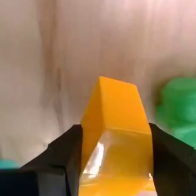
**Question:** Which lies at a shorter distance from the camera: point (113, 55) or the yellow block at pixel (114, 107)?
A) the yellow block at pixel (114, 107)
B) point (113, 55)
**Answer:** A

**Question:** Next: point (23, 149) or point (182, 98), which is closer to the camera?
A) point (23, 149)
B) point (182, 98)
**Answer:** B

**Question:** Point (102, 68) vs point (0, 10), which is nearer the lens?
A) point (102, 68)
B) point (0, 10)
**Answer:** B

**Question:** How much distance separates the camera from point (127, 17)?
A) 2.7 cm
B) 5.3 cm
C) 10.3 cm
**Answer:** C

**Question:** Quick one: depth of point (190, 18)?
A) 20.7 cm
B) 10.7 cm
**Answer:** B

